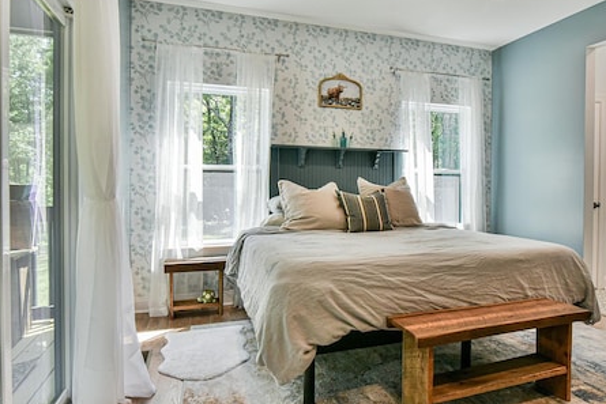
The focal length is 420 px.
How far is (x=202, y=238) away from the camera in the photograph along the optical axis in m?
3.96

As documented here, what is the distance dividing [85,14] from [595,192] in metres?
4.61

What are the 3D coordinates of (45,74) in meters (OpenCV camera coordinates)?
(-1.13, -0.58, 2.02)

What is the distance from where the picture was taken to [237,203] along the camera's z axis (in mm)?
3953

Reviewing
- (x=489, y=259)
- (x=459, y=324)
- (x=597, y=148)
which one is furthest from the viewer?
(x=597, y=148)

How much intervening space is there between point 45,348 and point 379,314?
1.54m

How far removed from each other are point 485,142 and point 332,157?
1954 mm

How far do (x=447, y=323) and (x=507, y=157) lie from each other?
336 centimetres

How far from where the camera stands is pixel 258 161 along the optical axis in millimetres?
3992

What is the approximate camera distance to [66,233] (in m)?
2.21

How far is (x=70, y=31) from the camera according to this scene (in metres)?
2.17

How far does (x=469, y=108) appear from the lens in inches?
181

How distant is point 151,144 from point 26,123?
6.83ft

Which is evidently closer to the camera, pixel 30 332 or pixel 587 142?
pixel 30 332

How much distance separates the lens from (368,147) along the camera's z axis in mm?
4347

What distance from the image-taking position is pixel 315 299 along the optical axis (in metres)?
2.05

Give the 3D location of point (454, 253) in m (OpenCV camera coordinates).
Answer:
(0.86, 0.29, 2.33)

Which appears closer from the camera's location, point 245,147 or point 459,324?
point 459,324

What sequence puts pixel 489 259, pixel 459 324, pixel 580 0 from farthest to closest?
pixel 580 0 → pixel 489 259 → pixel 459 324

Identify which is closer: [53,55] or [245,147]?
[53,55]

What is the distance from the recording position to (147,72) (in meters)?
3.89

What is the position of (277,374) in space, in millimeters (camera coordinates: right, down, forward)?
(-109, 803, 2036)

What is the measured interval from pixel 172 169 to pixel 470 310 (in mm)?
2756
